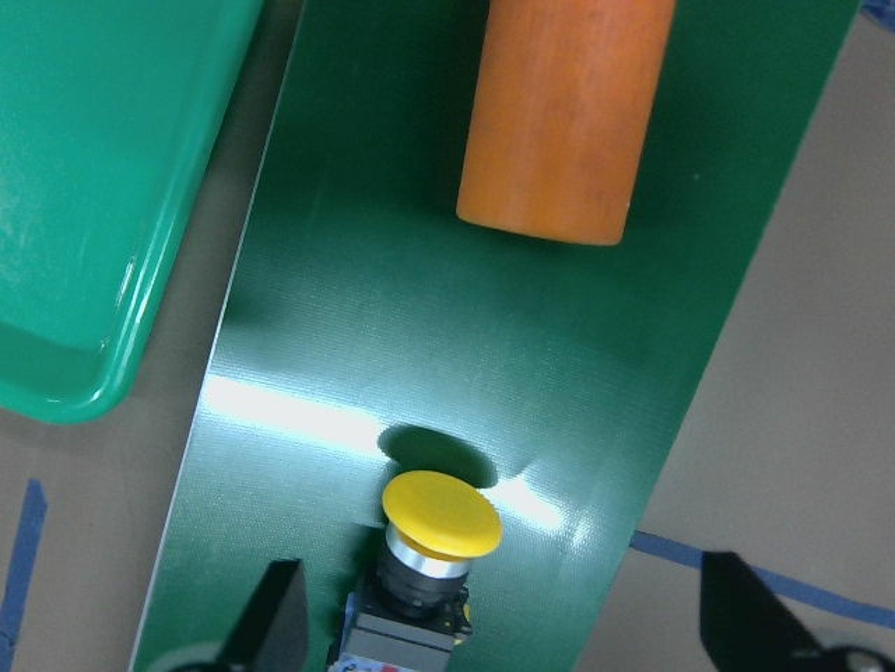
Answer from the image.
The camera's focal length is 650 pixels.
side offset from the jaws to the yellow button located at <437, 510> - left: 1.6 centimetres
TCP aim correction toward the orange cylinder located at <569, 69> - right: 1.6 centimetres; up: 11.9 centimetres
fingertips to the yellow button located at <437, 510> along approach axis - 3.8 centimetres
